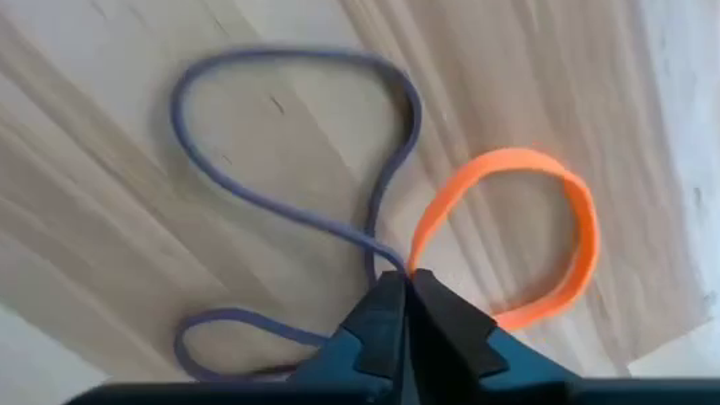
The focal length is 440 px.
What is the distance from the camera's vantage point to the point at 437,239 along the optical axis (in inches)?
4.66

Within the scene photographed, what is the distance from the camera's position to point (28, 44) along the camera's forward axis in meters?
0.083

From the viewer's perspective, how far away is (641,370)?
0.161 m

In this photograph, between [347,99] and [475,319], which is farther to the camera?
[347,99]

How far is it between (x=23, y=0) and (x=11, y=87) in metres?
0.017

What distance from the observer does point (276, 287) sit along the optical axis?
4.57 inches

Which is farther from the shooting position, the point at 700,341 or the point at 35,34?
the point at 700,341

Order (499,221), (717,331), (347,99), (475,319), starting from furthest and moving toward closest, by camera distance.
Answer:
1. (717,331)
2. (499,221)
3. (347,99)
4. (475,319)

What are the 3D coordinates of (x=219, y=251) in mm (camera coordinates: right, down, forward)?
(-35, 12, 109)

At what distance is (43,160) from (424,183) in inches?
3.33

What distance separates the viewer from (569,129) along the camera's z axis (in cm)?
11.0

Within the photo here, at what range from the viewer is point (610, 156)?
0.380ft

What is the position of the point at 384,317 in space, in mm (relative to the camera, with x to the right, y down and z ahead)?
(4, 20, 76)

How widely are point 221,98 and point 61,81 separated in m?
0.030

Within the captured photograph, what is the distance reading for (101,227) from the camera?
101 millimetres

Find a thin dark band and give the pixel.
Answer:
(283,148)

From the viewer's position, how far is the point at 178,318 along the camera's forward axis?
0.377 feet

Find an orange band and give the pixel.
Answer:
(522, 234)
